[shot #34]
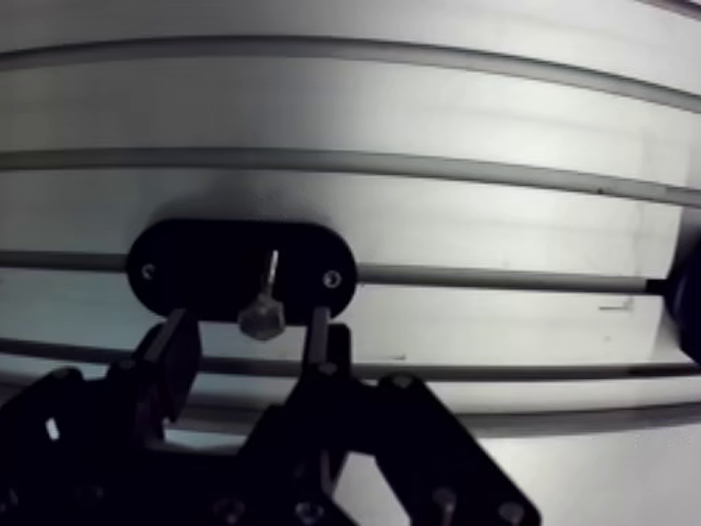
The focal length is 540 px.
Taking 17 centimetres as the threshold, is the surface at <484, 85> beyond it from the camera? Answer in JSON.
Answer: {"answer": true}
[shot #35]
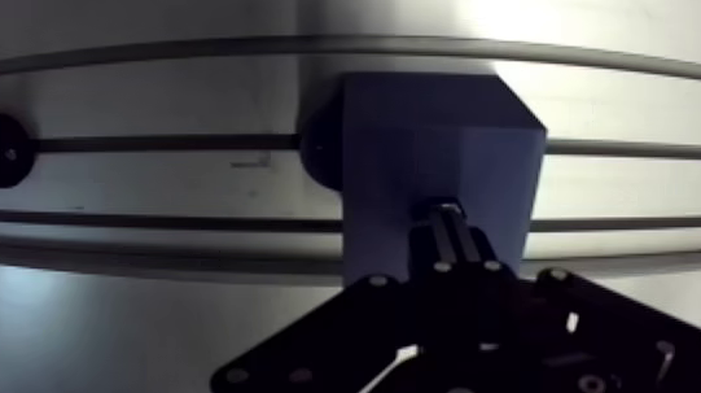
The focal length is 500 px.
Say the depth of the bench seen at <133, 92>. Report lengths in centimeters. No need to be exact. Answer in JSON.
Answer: {"answer_cm": 23}
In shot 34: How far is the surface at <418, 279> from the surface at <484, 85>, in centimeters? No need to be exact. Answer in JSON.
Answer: {"answer_cm": 9}
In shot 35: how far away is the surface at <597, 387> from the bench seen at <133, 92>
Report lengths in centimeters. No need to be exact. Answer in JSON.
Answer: {"answer_cm": 24}
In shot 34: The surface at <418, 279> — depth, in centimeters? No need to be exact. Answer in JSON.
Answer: {"answer_cm": 25}
